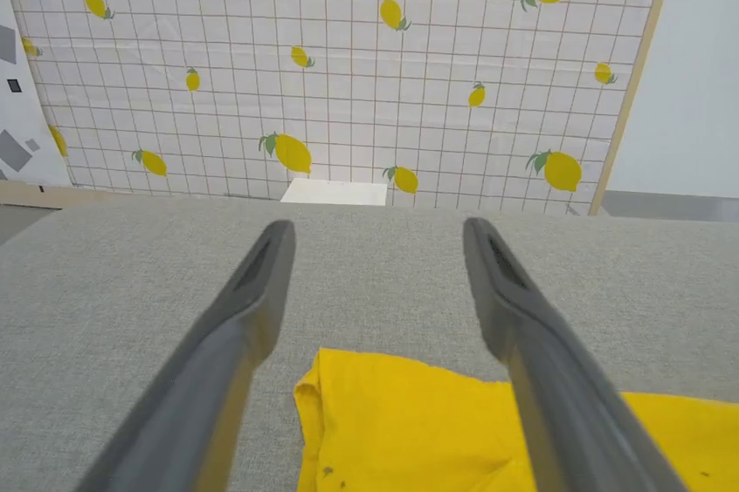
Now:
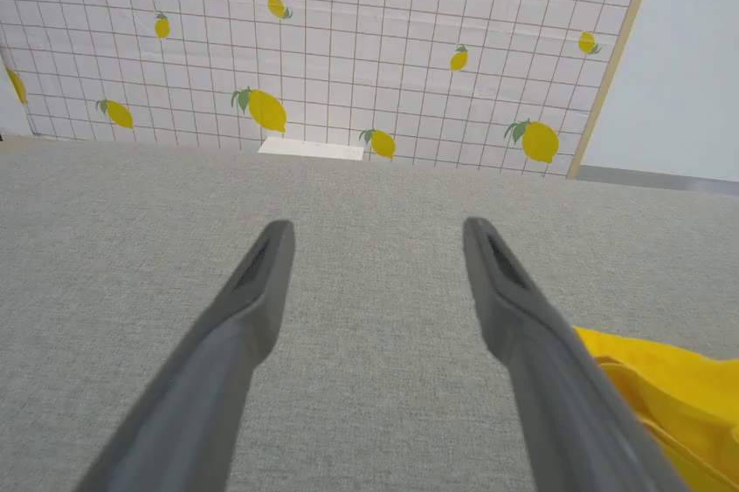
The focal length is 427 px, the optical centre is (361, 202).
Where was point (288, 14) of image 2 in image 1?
[311, 63]
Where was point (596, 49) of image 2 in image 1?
[612, 78]
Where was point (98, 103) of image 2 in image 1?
[133, 153]
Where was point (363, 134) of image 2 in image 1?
[386, 172]
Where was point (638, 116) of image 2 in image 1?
[660, 139]
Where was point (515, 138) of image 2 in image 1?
[537, 168]
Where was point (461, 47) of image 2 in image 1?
[478, 84]
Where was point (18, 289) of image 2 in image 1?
[82, 352]
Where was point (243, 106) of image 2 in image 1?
[270, 150]
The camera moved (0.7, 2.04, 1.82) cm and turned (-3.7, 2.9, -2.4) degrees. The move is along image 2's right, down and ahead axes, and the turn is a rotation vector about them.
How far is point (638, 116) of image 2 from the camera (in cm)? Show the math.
Match in image 1: (660, 139)
Lens distortion: small
With the camera's turn undone = (660, 139) rotated by (3.7, -2.9, 2.4) degrees = (635, 125)
Disparity in y = 125 - 116 = 9 px, too small to triangulate
Depth ≈ 104.8 cm
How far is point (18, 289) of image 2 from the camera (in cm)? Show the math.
Match in image 1: (82, 352)
Lens distortion: too large to triangulate
Depth ≈ 25.1 cm
